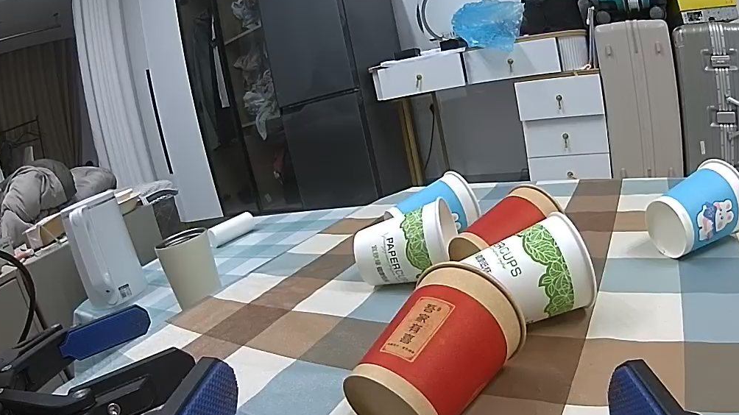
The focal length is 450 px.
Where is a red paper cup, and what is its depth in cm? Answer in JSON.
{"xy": [461, 324], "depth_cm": 23.3}
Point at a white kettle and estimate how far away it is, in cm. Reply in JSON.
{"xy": [113, 281], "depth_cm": 80.2}
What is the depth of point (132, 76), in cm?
335.0
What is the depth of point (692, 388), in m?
0.22
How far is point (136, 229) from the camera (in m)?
1.21
